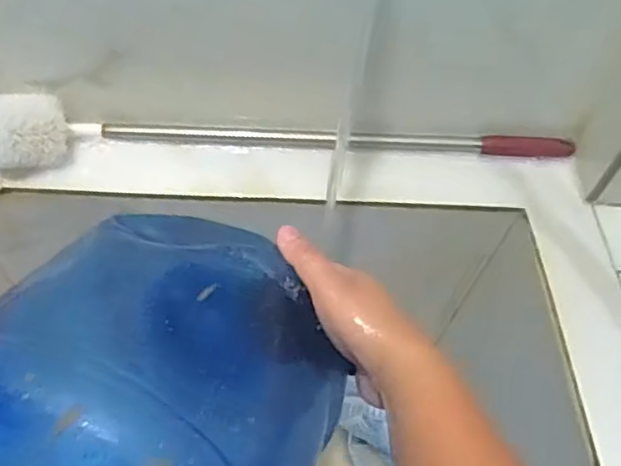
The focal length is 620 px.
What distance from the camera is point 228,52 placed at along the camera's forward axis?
610 millimetres

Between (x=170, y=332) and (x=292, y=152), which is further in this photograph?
(x=292, y=152)

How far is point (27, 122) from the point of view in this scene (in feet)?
1.86

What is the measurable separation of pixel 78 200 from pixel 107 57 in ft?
0.49

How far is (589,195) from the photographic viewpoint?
64.2cm

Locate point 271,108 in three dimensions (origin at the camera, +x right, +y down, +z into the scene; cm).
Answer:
(-4.0, -12.9, 64.0)

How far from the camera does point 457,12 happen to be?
600mm

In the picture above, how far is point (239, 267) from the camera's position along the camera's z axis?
412 mm

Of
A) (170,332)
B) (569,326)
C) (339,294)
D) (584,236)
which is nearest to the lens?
(170,332)

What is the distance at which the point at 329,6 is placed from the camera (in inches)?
23.20

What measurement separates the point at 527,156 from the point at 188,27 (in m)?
0.38

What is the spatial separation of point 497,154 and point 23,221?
0.50m

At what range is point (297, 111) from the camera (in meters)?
0.64

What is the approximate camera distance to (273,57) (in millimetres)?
614

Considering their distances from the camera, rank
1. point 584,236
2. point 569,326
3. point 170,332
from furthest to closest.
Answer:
point 584,236
point 569,326
point 170,332

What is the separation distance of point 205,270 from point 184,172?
0.26m

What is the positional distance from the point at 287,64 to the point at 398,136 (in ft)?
0.45

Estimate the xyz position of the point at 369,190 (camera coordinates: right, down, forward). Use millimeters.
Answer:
(61, -44, 646)

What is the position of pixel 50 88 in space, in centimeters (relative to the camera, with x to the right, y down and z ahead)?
(-25.5, -14.1, 59.7)

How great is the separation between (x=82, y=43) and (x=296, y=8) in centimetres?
20.5

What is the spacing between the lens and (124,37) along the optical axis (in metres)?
0.58

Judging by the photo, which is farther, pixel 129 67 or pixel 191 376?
pixel 129 67

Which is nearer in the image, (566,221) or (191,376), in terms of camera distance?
(191,376)
